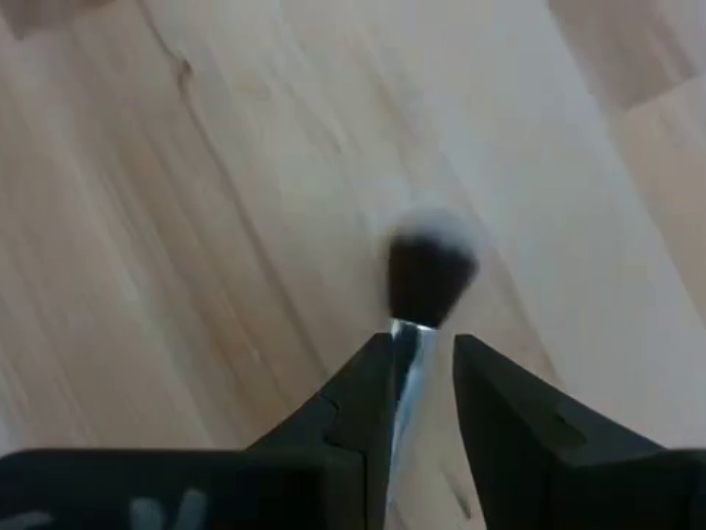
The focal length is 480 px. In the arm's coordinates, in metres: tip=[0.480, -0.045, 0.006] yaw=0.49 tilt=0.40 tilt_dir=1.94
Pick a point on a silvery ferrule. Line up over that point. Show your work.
Silvery ferrule: at (408, 349)
Where the gripper would land: (415, 341)
Offset right in the image ≈ -0.002 m
Offset up in the image ≈ -0.002 m
Image right, in the arm's axes = (cos(yaw), sin(yaw)) = (cos(0.49), sin(0.49)) = (0.882, 0.471)
Image up, in the arm's axes = (-sin(yaw), cos(yaw)) = (-0.471, 0.882)
Move = offset right × image right + offset up × image up = -0.002 × (0.882, 0.471) + (-0.002) × (-0.471, 0.882) = (-0.001, -0.003) m
Target = tip + move = (0.480, -0.045) + (-0.001, -0.003) = (0.479, -0.048) m
Length of the move = √((-0.001)² + (-0.003)²) = 0.003 m
Lined up before moving (within 0.02 m)? 0.003 < 0.02, so yes
